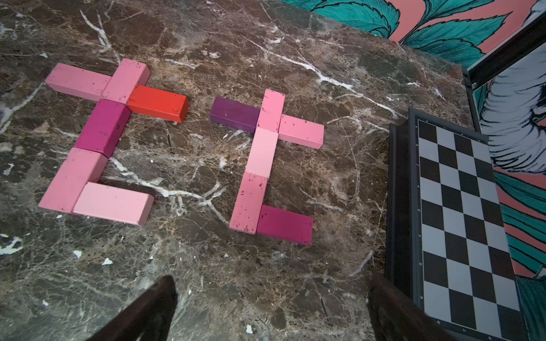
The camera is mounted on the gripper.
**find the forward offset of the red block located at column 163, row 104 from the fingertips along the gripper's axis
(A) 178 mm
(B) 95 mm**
A

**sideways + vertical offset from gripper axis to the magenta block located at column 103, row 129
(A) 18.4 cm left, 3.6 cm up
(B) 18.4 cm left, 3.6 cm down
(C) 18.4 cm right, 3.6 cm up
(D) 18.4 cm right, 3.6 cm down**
A

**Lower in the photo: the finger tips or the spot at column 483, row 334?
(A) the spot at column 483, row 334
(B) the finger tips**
A

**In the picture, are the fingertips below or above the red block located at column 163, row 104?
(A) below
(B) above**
A

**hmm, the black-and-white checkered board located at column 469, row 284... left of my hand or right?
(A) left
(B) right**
B

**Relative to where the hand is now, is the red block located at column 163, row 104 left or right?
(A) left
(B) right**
A

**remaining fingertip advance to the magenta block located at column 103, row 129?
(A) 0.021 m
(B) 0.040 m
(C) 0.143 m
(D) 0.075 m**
C

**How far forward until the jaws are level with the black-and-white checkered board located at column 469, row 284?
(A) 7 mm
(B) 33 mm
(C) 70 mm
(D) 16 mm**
C

